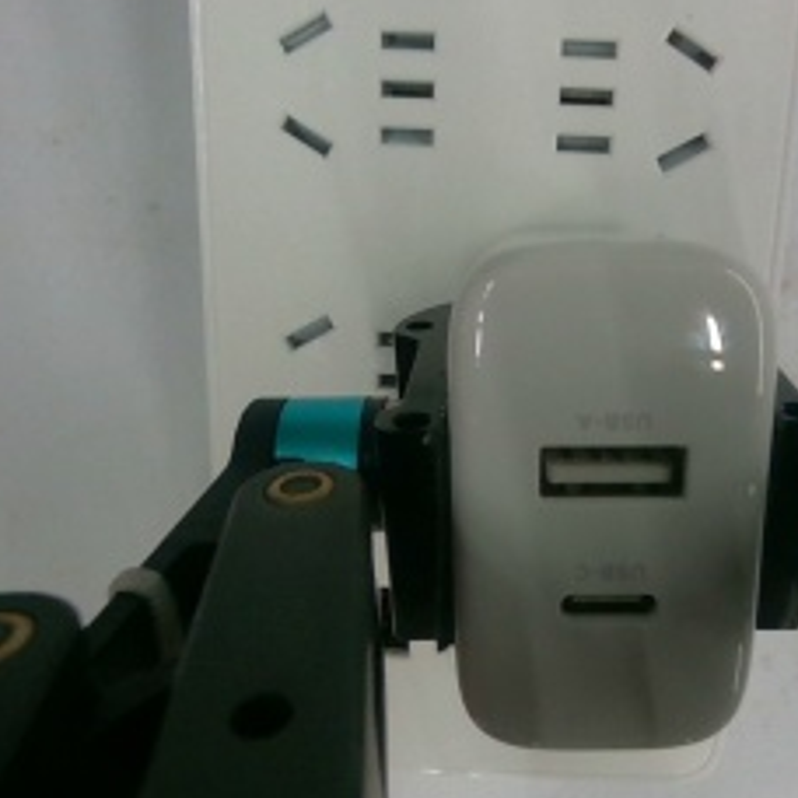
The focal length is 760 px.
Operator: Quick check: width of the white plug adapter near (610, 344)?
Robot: The real width of the white plug adapter near (610, 344) is roughly 1.1in.
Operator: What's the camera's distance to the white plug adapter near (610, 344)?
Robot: The white plug adapter near (610, 344) lies at roughly 2.6in from the camera.
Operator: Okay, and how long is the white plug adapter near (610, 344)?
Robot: Measured along its longest side, the white plug adapter near (610, 344) is about 1.9in.
